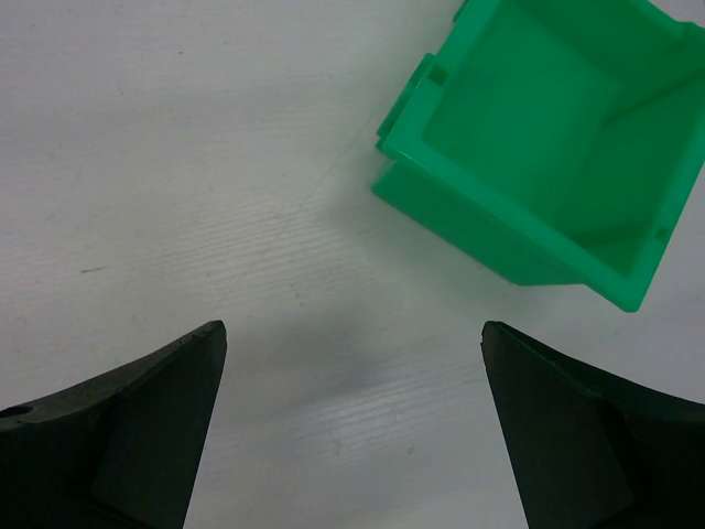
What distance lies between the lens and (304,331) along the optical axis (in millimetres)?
214

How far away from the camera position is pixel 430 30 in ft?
0.778

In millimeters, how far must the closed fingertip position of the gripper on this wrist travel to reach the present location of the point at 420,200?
75

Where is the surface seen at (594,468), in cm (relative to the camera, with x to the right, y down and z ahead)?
(4.4, 3.8, 8.2)

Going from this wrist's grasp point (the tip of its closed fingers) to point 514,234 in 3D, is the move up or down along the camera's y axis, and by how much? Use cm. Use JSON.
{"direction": "up", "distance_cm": 3.2}

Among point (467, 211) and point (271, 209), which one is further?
point (271, 209)

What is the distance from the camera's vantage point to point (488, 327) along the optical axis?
14.9cm

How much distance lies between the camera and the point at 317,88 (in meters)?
0.222

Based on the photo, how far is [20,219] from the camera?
190 mm

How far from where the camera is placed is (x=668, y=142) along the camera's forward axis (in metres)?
0.188

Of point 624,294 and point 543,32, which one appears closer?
point 624,294

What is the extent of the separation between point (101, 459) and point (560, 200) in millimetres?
243

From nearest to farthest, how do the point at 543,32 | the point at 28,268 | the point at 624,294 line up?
1. the point at 624,294
2. the point at 28,268
3. the point at 543,32

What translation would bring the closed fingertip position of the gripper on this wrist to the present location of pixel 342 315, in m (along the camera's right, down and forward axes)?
(-0.008, 0.004, 0.069)

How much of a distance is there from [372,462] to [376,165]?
151mm

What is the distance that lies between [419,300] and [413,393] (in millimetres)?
48

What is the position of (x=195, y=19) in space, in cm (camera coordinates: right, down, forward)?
(-8.2, -12.4, 21.1)

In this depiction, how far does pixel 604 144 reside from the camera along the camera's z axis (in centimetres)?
23.7

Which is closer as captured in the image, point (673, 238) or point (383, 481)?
point (383, 481)

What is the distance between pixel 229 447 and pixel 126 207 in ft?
0.401

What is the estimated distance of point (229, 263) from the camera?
0.208 m

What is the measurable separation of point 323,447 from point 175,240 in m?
0.123

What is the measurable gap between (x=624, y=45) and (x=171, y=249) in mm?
263

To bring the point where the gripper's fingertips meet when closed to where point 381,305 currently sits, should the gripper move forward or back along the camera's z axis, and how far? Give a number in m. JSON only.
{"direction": "forward", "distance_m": 0.073}

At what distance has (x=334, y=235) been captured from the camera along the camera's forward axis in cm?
22.0

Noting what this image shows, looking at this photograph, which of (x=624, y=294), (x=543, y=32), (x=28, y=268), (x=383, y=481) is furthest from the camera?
(x=543, y=32)

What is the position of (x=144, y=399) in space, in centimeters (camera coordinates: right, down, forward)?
(-4.7, 2.8, 9.3)
